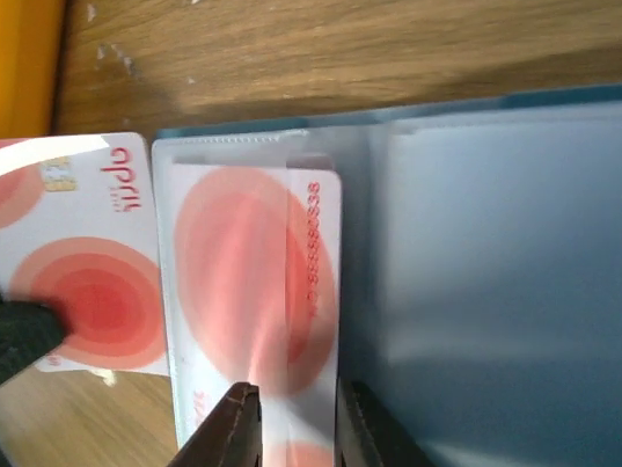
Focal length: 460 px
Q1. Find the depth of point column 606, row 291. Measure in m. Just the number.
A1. 0.065

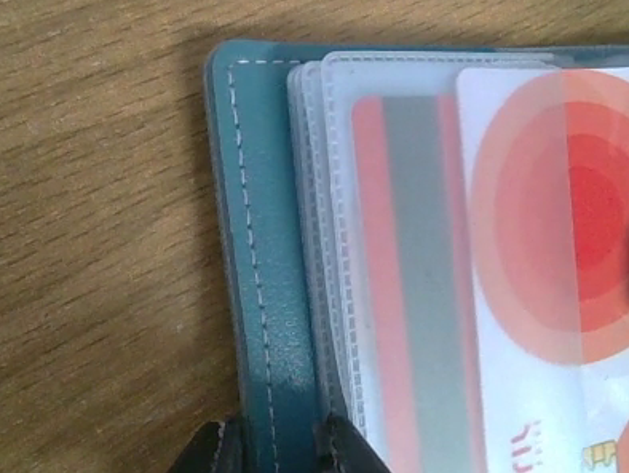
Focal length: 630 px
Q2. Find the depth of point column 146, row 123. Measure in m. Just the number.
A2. 0.091

